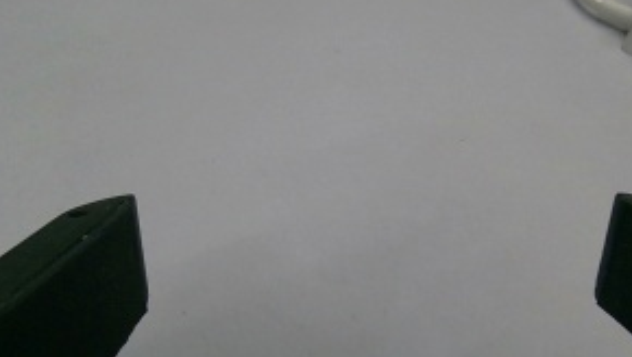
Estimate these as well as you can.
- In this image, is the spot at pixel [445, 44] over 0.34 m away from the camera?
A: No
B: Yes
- A
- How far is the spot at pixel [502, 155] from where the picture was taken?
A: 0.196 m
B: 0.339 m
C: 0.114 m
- A
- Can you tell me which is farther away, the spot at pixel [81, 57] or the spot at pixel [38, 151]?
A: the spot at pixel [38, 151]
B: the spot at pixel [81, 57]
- B
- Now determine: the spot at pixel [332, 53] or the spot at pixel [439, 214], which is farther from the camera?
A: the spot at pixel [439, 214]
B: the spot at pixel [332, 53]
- B
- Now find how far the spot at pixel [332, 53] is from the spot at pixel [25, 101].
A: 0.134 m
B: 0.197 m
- A
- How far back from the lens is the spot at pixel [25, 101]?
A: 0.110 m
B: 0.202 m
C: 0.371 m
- B
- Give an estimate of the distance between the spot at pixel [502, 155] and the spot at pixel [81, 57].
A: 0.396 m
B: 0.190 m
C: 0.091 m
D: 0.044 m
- B
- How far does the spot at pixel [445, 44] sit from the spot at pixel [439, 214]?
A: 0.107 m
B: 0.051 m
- A
